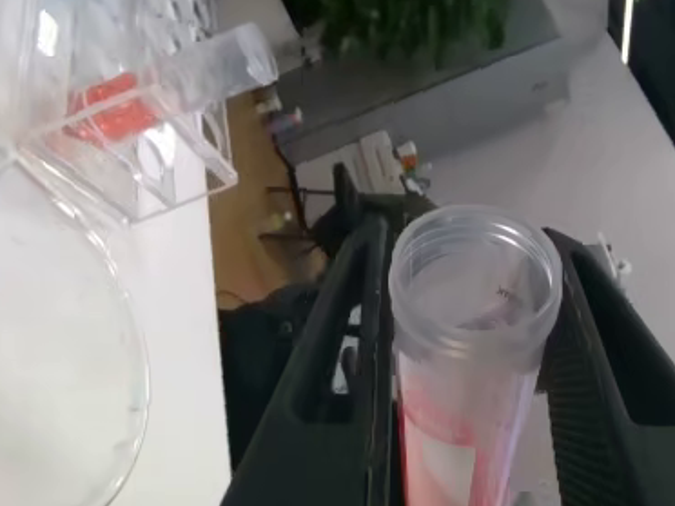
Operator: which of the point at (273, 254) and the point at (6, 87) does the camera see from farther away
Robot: The point at (273, 254).
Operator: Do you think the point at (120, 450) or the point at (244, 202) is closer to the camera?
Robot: The point at (120, 450).
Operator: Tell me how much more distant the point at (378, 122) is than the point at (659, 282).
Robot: 0.47 meters.
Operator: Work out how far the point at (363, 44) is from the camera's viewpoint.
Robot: 2.93 meters.
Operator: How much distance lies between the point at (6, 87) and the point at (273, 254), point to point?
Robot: 2.47 meters.
